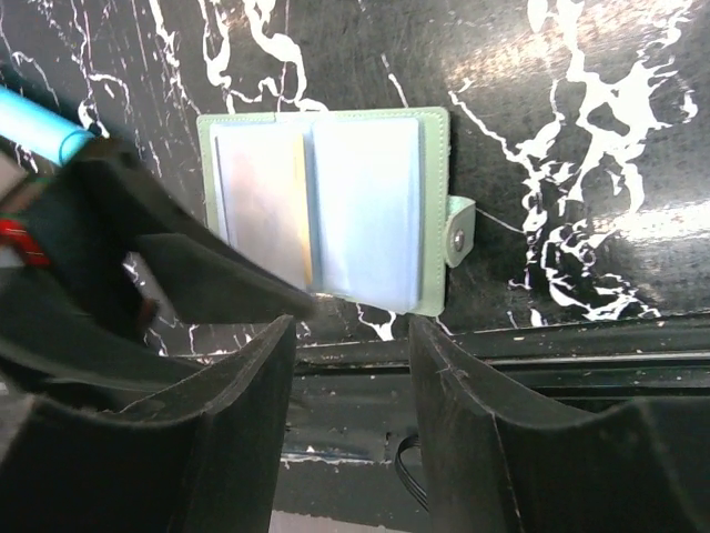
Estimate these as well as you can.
After turning this image 90 degrees to the left, is the blue cylinder at (28, 124) in the top or bottom half?

bottom

Suppose two copies of the blue cylinder at (28, 124) slid sideways at the same speed in opposite directions. Which way, left or right, is the one that exits the photo last going?

right

